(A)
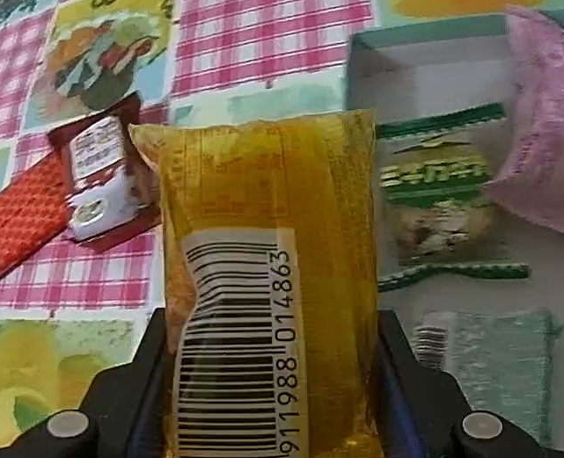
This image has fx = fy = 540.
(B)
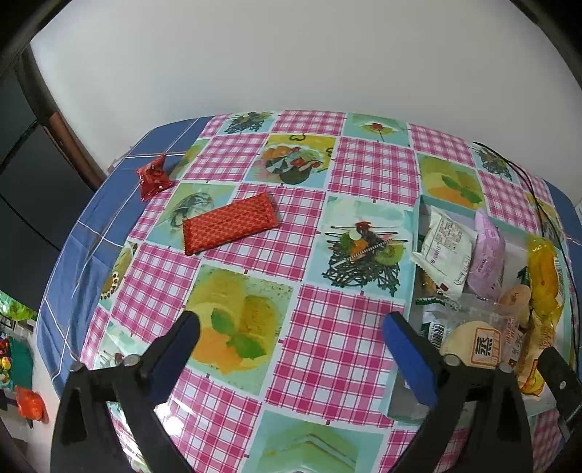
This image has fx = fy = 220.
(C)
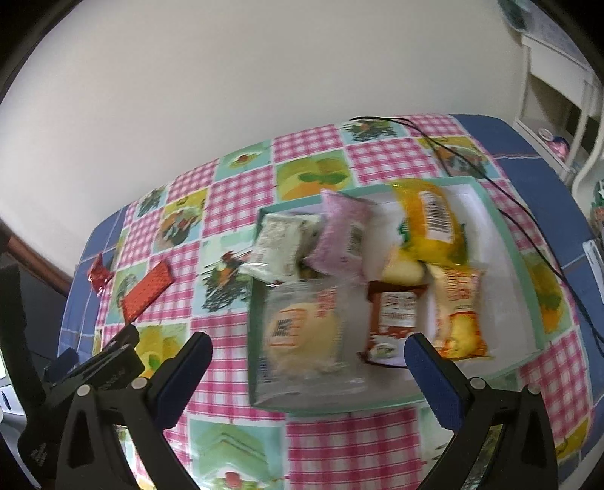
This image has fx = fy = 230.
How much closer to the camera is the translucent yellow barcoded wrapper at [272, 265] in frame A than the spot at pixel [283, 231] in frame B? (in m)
0.155

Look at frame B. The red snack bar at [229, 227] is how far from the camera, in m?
0.259

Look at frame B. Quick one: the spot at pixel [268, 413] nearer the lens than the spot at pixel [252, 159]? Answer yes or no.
yes

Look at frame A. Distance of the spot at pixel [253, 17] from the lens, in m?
0.309

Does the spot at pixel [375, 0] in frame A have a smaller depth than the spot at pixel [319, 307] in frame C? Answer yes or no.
no

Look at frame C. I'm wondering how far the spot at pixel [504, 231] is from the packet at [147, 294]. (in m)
0.492

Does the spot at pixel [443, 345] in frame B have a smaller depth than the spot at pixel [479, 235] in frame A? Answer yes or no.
yes

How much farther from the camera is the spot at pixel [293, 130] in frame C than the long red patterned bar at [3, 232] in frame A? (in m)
0.108

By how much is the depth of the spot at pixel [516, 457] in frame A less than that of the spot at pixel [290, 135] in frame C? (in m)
0.331

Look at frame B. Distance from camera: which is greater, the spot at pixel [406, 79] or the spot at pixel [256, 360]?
spot at pixel [406, 79]

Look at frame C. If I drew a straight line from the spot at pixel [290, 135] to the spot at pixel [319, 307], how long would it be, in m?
0.372

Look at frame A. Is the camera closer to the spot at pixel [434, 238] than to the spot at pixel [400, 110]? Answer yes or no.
yes

